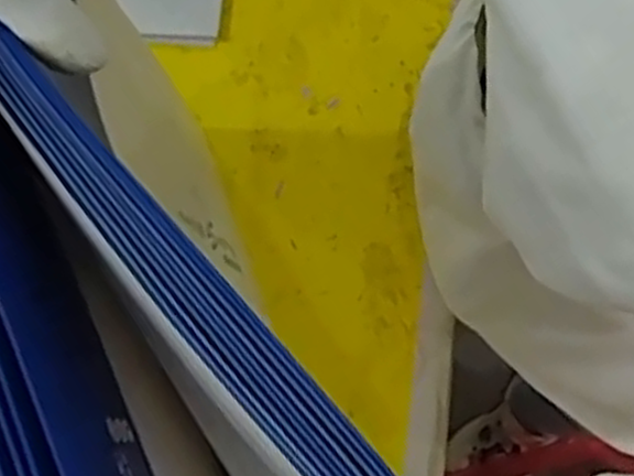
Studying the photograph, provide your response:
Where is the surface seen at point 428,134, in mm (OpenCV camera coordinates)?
(66, -60, 481)

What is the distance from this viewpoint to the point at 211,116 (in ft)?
2.000

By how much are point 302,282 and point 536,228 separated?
286 millimetres

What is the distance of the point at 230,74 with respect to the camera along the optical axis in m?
0.617

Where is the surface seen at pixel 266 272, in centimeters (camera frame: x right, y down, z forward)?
(-3.3, 2.3, 58.3)

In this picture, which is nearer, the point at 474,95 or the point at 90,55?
the point at 90,55

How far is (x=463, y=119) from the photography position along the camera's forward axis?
0.435 metres

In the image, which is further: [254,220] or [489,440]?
[489,440]

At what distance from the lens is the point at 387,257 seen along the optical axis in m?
0.576

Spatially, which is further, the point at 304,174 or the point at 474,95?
the point at 304,174

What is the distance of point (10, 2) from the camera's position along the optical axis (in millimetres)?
239

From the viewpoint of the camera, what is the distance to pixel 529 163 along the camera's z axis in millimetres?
297

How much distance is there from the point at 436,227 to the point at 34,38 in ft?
0.943

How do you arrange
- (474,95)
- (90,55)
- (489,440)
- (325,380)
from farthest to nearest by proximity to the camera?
(489,440) > (325,380) > (474,95) > (90,55)

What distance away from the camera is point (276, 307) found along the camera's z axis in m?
0.583

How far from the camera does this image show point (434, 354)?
1.822 feet

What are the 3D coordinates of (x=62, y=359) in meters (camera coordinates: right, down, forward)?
(-0.099, 0.047, 0.350)

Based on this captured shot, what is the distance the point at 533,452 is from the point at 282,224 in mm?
750

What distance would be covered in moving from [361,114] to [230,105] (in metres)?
0.096

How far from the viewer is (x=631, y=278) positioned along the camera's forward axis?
25.4 centimetres

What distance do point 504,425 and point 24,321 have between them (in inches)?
38.81

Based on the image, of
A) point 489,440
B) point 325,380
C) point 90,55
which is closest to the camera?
point 90,55

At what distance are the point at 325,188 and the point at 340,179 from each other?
13mm
